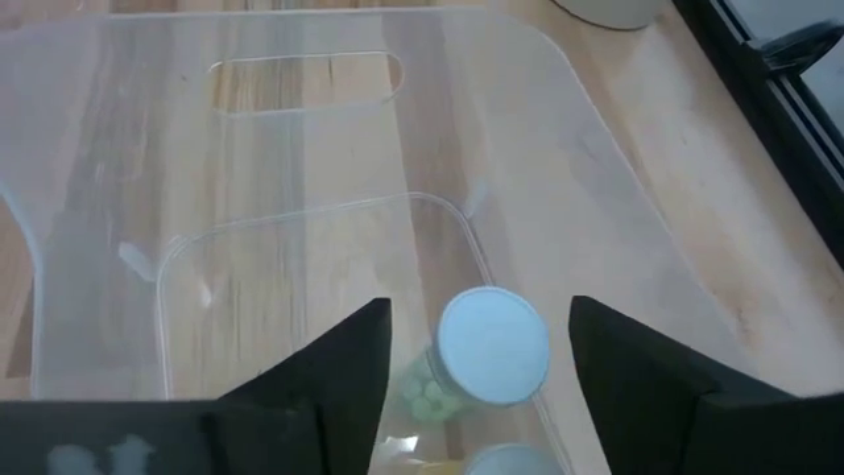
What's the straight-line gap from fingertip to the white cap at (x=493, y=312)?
0.5 in
